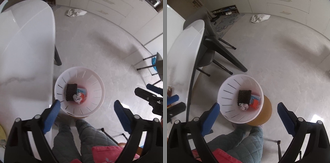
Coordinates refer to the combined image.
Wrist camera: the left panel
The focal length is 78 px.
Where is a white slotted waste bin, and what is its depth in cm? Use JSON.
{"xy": [95, 86], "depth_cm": 44.7}
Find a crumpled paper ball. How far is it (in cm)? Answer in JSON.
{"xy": [77, 97], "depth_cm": 53.9}
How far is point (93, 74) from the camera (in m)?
0.40
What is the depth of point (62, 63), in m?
0.87
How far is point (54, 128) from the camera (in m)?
0.70
